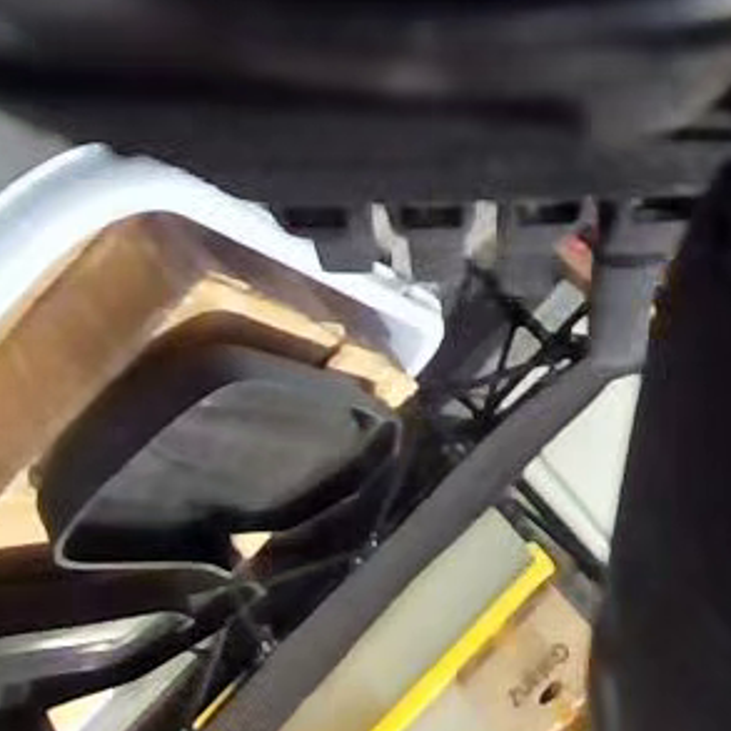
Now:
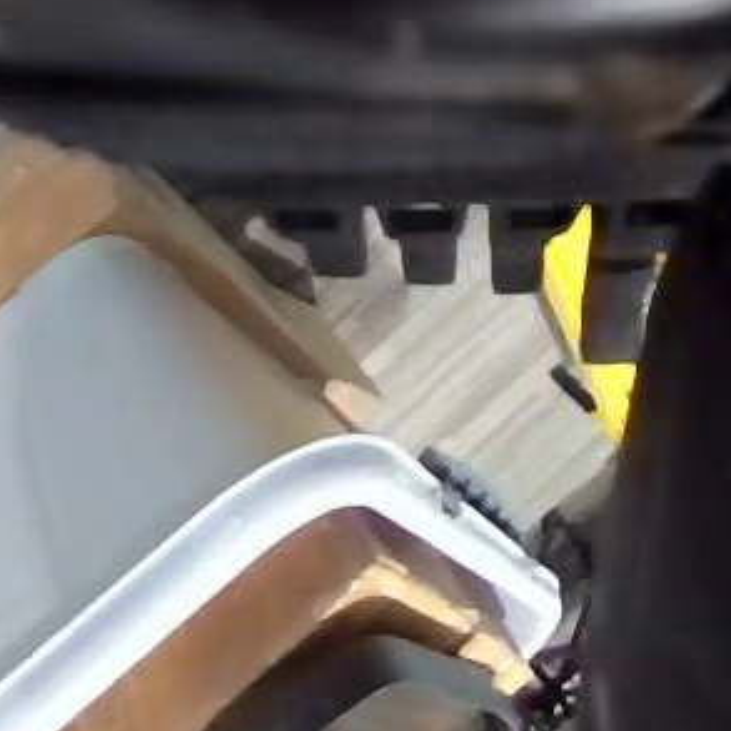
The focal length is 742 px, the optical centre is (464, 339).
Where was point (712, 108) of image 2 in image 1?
on the gripper
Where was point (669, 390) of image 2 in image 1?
on the gripper
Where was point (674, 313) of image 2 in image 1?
on the gripper
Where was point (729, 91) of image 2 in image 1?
on the gripper
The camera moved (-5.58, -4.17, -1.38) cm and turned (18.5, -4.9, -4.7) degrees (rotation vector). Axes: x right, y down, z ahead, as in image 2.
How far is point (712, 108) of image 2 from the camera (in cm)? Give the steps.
Match in image 1: it moves with the camera, so can't triangulate
Depth ≈ 5.2 cm
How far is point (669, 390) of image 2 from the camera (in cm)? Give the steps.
Match in image 1: it moves with the camera, so can't triangulate
Depth ≈ 5.9 cm
